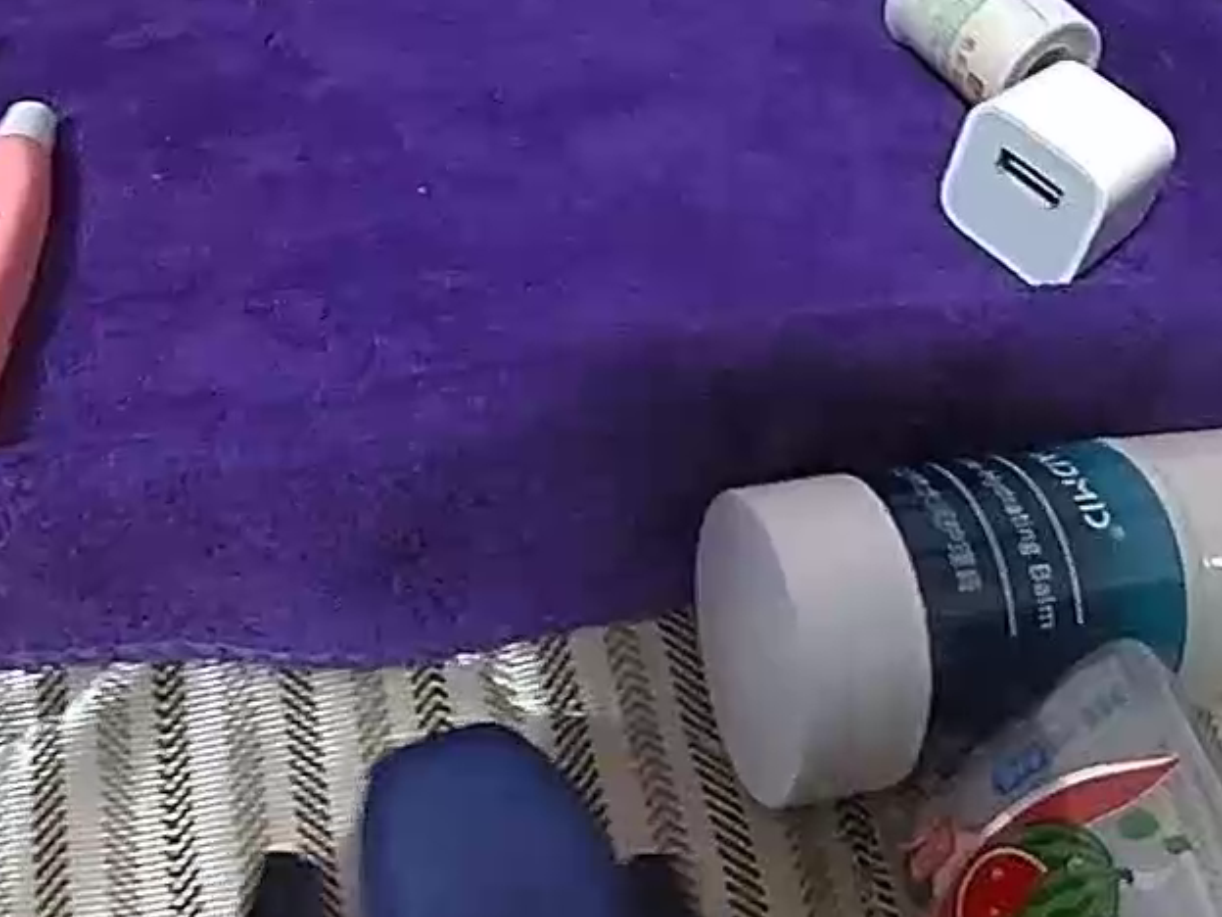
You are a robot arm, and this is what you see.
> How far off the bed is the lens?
The camera is at 13.3 cm.
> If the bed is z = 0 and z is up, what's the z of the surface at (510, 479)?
It's 3.0 cm up.
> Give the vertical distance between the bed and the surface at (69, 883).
It's 0.0 cm up.
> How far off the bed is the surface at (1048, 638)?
Its height is 3.1 cm.
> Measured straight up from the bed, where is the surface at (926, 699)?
It's 2.8 cm up.
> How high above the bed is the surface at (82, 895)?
Its height is 0.0 cm.
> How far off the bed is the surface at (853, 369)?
Its height is 3.5 cm.
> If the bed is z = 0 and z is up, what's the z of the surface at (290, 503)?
It's 3.1 cm up.
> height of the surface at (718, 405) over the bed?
Its height is 3.4 cm.
